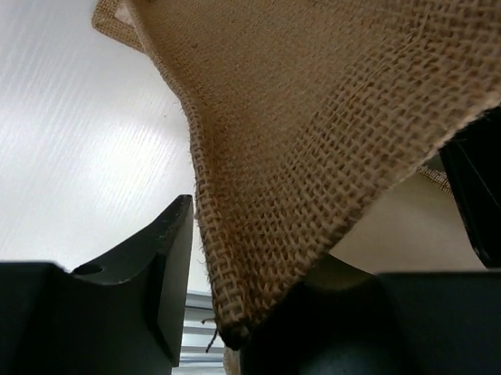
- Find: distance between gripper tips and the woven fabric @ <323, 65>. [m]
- 0.079 m
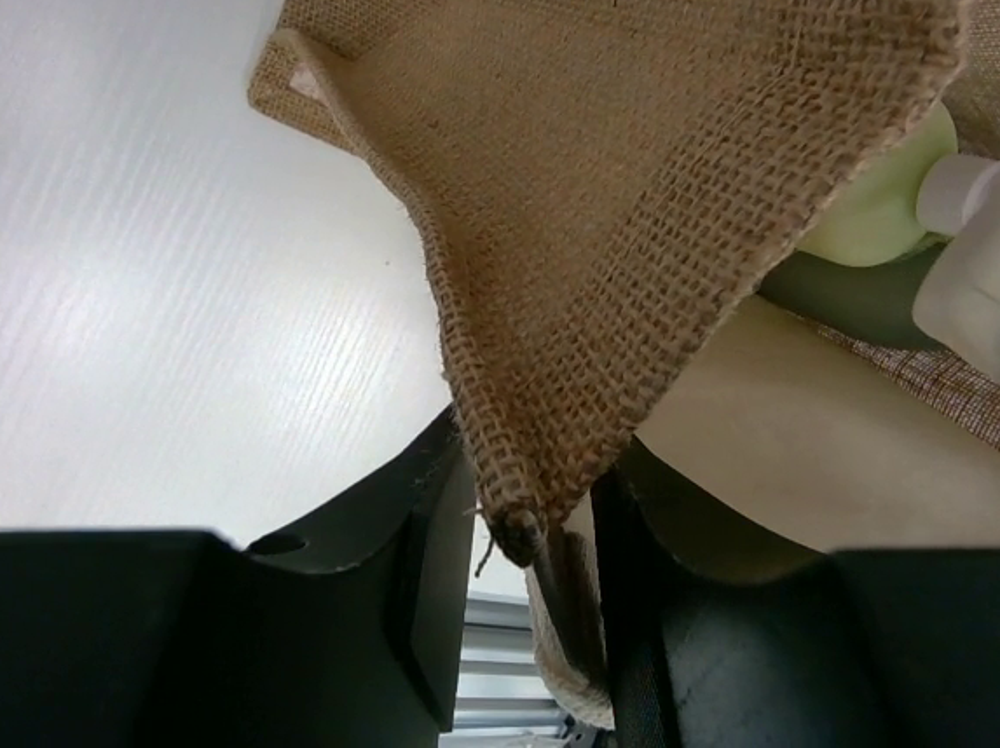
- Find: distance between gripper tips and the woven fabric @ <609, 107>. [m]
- 0.067 m
